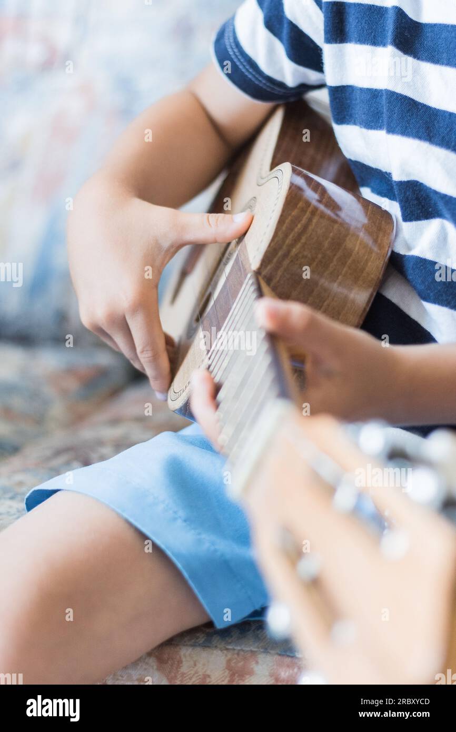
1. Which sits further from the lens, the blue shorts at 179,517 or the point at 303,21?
the point at 303,21
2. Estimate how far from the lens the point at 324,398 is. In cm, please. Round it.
58 cm
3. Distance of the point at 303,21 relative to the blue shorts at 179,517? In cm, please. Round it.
41 cm
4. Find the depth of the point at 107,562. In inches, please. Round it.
26 in
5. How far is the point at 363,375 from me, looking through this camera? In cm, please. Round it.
58 cm
